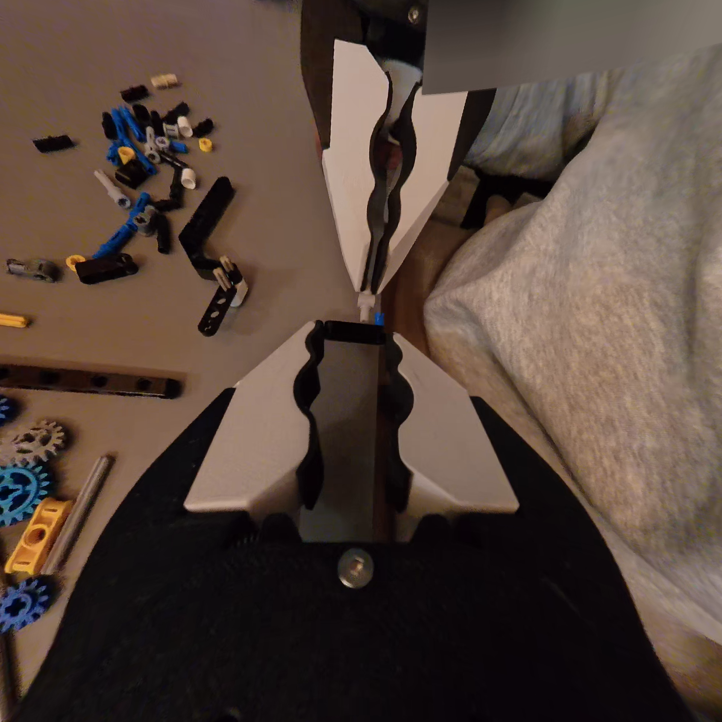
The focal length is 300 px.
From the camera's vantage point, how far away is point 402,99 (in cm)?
15.7

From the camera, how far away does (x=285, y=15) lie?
27.9 cm

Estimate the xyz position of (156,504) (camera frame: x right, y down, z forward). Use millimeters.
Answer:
(-43, 30, 63)

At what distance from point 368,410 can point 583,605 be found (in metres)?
0.122

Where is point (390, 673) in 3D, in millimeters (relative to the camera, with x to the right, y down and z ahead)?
(4, 41, 40)

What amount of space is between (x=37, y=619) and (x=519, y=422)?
0.213 meters

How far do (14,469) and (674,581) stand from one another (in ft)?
0.826

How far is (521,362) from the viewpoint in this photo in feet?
0.488

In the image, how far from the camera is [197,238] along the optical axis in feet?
0.538

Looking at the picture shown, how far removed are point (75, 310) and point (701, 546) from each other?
0.895 feet

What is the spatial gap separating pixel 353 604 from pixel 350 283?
0.561ft

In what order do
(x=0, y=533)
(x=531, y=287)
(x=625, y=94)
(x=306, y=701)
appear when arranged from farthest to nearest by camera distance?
(x=625, y=94)
(x=531, y=287)
(x=0, y=533)
(x=306, y=701)

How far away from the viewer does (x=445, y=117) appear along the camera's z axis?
140 mm

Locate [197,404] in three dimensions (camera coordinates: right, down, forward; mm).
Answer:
(-76, 20, 141)

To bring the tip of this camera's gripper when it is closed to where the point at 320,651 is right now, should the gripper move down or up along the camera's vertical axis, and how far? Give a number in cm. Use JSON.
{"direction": "down", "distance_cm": 5.4}

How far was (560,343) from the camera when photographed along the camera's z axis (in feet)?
0.498

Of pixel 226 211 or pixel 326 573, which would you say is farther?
pixel 226 211

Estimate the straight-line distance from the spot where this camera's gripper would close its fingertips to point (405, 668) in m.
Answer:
0.125

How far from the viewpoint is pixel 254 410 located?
0.087m

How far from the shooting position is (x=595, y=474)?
135 mm

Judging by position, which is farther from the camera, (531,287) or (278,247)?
(278,247)

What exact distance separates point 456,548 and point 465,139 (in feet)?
0.555

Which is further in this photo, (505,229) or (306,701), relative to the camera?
(505,229)

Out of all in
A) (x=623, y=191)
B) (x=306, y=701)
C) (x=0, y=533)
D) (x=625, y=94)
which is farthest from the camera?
(x=625, y=94)

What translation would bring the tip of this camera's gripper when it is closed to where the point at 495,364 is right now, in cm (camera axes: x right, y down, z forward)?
(7.8, 1.7, 2.4)

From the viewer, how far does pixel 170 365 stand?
0.472 ft

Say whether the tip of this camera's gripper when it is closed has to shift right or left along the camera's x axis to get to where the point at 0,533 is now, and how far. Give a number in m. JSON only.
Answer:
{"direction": "left", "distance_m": 0.127}
